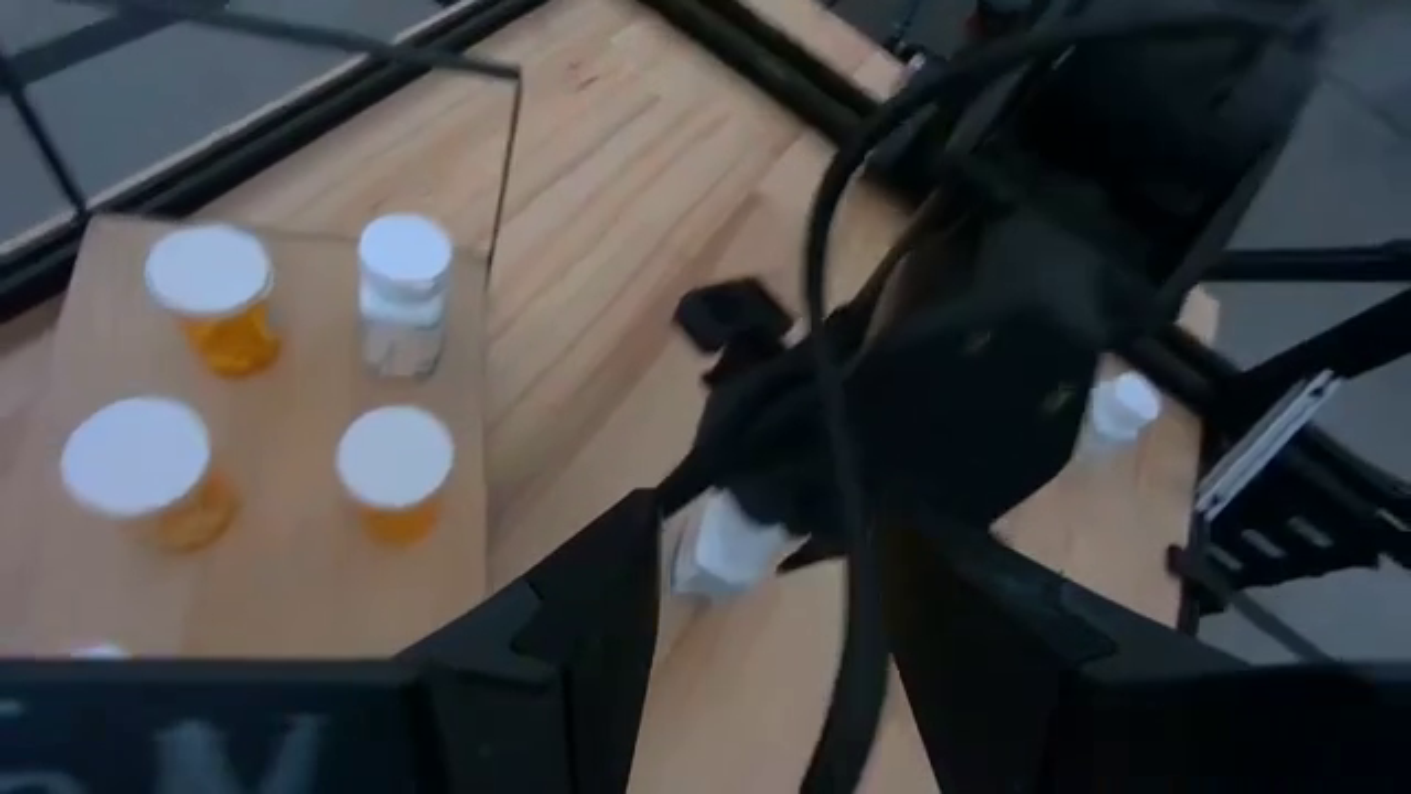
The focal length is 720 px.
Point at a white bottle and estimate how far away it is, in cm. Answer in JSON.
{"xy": [404, 245], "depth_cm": 32.3}
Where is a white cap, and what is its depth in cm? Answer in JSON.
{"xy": [135, 462], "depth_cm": 26.1}
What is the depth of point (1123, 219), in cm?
19.9
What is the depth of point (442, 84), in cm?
54.2
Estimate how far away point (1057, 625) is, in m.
0.066
